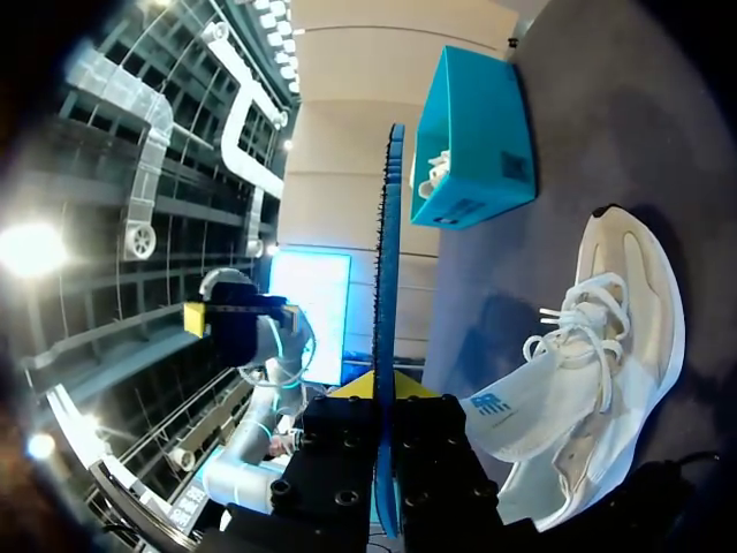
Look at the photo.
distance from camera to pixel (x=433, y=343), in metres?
Around 0.834 m.
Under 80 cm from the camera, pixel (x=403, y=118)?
No
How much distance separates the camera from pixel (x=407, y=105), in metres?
About 1.837 m from the camera.
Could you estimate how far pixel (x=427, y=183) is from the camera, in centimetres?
About 54.6 cm.
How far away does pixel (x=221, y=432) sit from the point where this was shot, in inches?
182.2 in, roughly.
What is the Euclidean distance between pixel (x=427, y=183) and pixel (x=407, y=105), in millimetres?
Close to 1935 mm.
